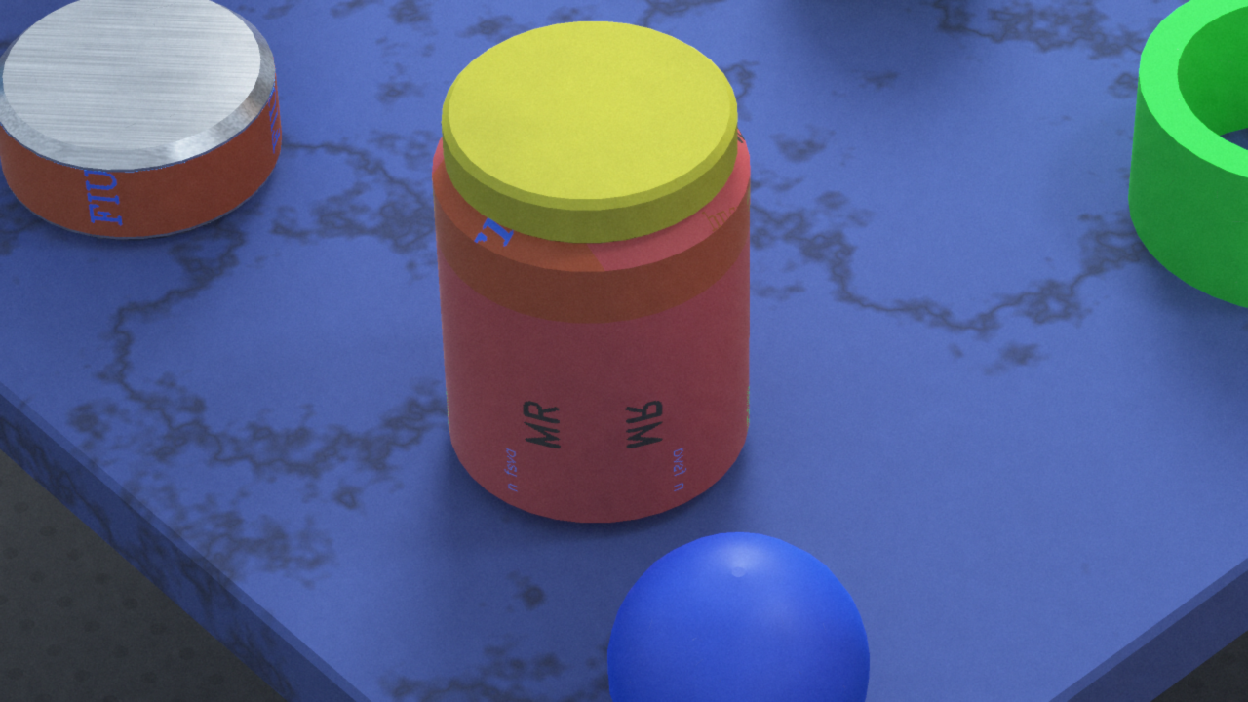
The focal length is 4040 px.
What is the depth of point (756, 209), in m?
1.208
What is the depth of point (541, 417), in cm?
107.9
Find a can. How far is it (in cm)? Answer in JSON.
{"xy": [137, 116], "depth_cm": 119.0}
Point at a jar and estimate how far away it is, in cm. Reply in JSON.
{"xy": [594, 271], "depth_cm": 104.1}
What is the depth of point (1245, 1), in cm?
119.9
